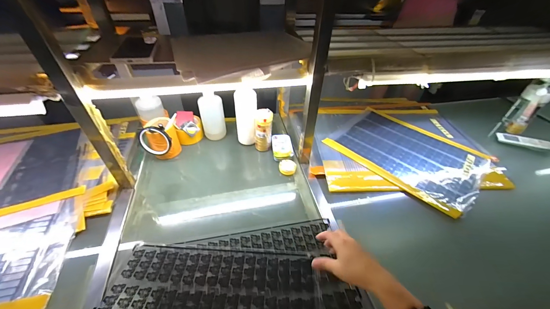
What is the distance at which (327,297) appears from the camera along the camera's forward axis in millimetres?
451

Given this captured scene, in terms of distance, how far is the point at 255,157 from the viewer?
793 mm

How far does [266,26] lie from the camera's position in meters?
1.469

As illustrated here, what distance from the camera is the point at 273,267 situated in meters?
0.489

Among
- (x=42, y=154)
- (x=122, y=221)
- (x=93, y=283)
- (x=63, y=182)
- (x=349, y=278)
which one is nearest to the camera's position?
(x=349, y=278)

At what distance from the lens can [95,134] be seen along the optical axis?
50.2 cm

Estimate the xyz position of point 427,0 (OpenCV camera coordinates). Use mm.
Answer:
(890, -899, 1344)

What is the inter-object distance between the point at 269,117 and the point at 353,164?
300 millimetres

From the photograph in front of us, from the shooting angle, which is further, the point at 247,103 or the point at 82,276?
the point at 247,103

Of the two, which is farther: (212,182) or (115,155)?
(212,182)

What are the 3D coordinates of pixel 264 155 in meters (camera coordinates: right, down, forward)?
(-0.035, 0.004, 0.784)

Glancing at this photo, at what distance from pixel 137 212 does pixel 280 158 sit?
16.09 inches

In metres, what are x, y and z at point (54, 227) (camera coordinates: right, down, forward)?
(-0.497, 0.164, 0.522)

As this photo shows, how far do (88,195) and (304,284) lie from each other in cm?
56.9

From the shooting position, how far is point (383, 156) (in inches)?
29.42

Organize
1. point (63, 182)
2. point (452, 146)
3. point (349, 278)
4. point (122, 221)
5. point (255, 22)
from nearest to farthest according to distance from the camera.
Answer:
point (349, 278) < point (122, 221) < point (63, 182) < point (452, 146) < point (255, 22)

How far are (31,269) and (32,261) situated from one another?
0.017 meters

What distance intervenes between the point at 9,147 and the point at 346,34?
1.079m

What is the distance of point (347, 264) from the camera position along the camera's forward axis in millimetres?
410

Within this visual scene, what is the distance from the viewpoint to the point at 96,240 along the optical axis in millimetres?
509

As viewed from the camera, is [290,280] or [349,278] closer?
[349,278]

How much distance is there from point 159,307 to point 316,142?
0.599m

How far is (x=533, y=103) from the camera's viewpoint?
0.776 metres
